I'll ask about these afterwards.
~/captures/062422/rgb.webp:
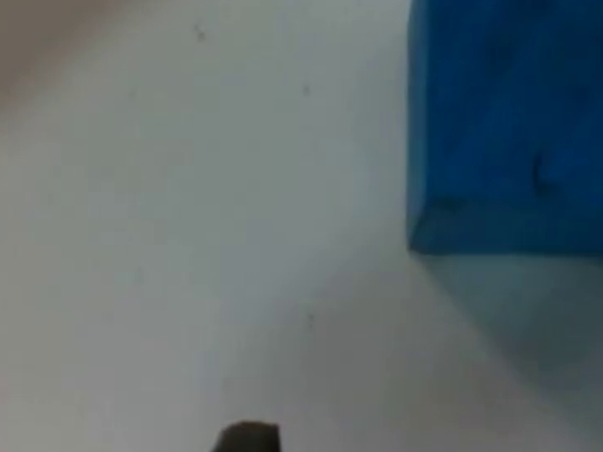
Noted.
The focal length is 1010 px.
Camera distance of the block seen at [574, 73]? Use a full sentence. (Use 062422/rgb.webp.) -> The block seen at [574, 73] appears at a camera distance of 5.8 inches.
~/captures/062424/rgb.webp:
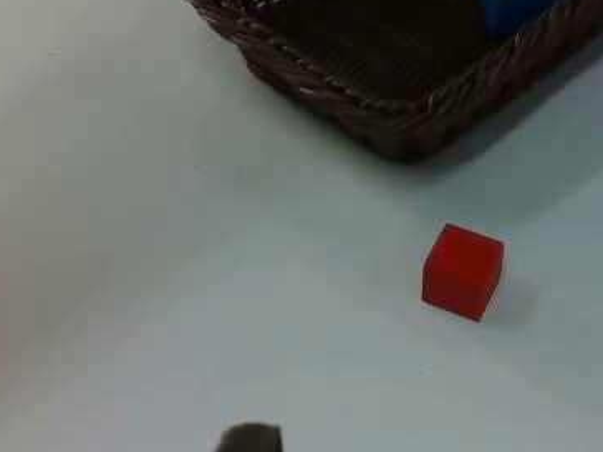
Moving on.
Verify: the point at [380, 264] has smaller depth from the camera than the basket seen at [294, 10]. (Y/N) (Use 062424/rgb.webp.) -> Y
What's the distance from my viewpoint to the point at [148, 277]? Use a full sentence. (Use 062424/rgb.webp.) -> The camera sees the point at [148, 277] at a depth of 19.7 inches.
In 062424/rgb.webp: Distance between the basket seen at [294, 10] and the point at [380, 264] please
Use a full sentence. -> From the basket seen at [294, 10] to the point at [380, 264] it is 7.4 inches.
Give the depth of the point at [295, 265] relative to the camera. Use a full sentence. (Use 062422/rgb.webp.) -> The point at [295, 265] has a depth from the camera of 7.9 inches.
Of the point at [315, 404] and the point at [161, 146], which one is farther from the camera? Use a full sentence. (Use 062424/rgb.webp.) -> Between the point at [161, 146] and the point at [315, 404], the more distant from the lens is the point at [161, 146].
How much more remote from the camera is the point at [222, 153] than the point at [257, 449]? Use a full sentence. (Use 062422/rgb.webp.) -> Behind the point at [257, 449], at a greater camera distance, sits the point at [222, 153], by 3.8 inches.
